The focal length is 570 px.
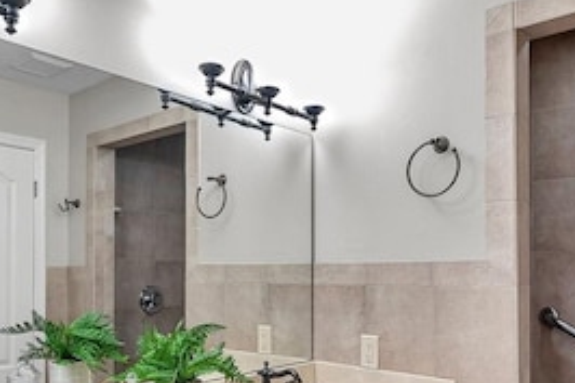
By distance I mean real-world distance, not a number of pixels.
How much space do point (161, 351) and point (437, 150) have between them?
1154mm

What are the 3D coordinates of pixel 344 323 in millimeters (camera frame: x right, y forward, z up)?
(213, 2138, -508)

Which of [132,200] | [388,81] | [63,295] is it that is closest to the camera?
[63,295]

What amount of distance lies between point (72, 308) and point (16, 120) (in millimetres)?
518

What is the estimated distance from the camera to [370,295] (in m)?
2.08

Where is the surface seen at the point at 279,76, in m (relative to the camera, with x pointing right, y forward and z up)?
(-0.04, 2.33, 0.43)

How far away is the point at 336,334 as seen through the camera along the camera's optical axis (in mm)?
2154

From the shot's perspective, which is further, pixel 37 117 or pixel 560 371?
pixel 560 371

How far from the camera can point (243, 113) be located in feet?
7.11

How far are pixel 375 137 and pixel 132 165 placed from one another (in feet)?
2.90

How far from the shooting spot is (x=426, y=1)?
6.88 ft

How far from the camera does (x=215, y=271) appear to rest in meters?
2.03

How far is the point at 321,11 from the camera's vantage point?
7.85ft

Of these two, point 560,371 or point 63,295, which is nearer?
point 63,295

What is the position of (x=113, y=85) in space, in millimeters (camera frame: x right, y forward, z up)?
(-517, 1718, 301)

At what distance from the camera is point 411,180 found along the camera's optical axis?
204cm

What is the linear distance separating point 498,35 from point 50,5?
1.33 meters

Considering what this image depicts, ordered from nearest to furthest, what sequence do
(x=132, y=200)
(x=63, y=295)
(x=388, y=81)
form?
1. (x=63, y=295)
2. (x=132, y=200)
3. (x=388, y=81)

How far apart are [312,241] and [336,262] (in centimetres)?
14

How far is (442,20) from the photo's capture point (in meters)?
2.05

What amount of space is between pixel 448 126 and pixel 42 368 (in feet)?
4.79

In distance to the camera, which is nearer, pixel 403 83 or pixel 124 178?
pixel 124 178

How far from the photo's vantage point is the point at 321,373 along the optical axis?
7.08 ft
